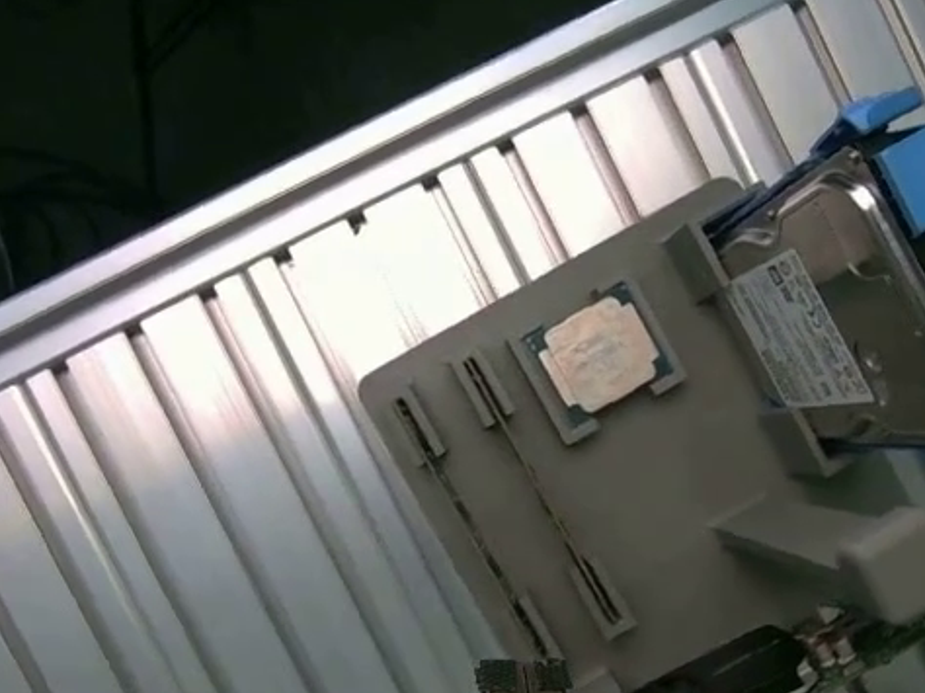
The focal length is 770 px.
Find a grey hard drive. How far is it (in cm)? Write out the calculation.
Position in the image: (832, 303)
Opposite edges: (774, 197), (905, 444)
Apparent size = √((905 − 774)² + (444 − 197)²) = 280 px
True size ≈ 9.9 cm
Depth = focal length × true size ÷ apparent size = 770 × 9.9 ÷ 280 = 27.2 cm
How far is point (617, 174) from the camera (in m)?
0.371
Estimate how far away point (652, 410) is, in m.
0.363
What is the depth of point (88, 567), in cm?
36.8
